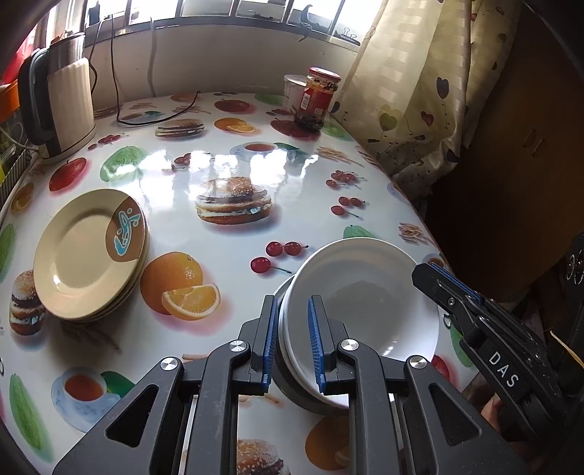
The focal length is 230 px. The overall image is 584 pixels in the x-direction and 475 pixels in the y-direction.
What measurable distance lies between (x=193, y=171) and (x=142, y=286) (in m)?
0.17

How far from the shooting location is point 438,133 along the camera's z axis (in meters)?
0.52

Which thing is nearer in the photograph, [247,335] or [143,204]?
[247,335]

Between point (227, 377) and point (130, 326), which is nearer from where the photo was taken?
point (227, 377)

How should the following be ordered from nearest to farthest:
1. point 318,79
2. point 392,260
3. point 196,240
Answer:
1. point 392,260
2. point 196,240
3. point 318,79

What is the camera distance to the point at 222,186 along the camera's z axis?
27.5cm

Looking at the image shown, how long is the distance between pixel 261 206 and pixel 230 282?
10.7 cm

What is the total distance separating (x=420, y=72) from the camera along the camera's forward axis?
0.37m

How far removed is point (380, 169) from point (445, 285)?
351 mm

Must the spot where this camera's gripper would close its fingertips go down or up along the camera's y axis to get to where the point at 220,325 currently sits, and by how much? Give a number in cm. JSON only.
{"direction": "down", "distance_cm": 3.5}

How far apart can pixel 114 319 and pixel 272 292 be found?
0.16 m

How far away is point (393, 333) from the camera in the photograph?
6.00 inches

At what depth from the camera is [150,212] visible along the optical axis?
0.22 meters

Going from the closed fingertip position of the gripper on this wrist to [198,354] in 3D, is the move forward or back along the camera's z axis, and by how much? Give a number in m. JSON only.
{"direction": "forward", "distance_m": 0.031}

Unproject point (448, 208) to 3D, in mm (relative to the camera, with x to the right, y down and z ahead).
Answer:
(687, -163, 796)

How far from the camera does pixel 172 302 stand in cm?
17.9

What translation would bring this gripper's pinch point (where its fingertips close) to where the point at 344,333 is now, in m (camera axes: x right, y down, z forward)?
(0.023, 0.003, -0.042)

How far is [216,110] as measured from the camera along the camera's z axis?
0.41 metres

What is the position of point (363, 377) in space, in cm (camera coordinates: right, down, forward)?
(2.4, 4.3, 6.1)

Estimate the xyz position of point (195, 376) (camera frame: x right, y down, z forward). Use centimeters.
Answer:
(-3.4, 4.7, 6.5)

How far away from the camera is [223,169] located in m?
0.29

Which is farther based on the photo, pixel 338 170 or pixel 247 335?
pixel 338 170

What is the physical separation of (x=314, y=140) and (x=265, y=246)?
279mm

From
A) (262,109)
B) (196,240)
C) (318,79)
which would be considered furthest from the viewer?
(262,109)

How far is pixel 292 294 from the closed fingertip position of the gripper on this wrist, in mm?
6

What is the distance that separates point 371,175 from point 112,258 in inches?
16.14

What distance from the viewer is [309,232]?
267 millimetres
